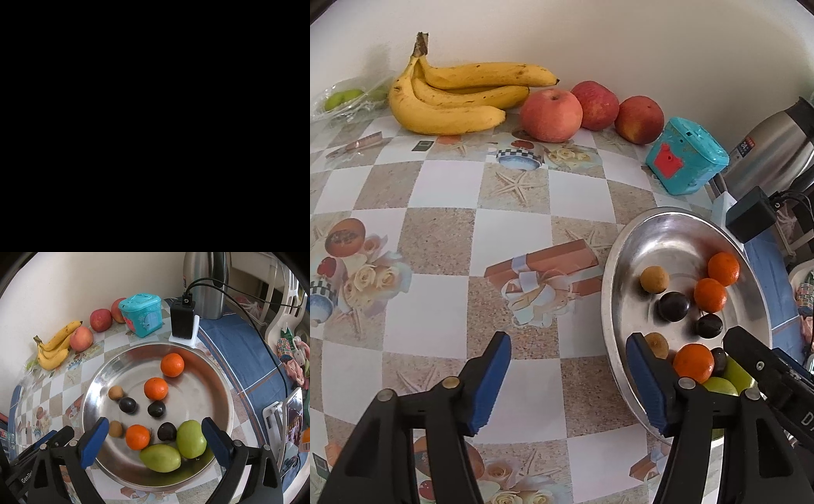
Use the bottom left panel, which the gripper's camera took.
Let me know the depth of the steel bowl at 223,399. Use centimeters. 15
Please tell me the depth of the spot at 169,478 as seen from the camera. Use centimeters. 12
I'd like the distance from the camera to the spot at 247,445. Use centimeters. 13
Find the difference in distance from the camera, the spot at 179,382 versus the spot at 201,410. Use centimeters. 3
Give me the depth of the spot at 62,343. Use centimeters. 28
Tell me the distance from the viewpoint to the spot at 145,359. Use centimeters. 22
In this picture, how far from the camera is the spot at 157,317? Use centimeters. 24
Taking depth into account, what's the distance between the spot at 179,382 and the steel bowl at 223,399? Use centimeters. 8
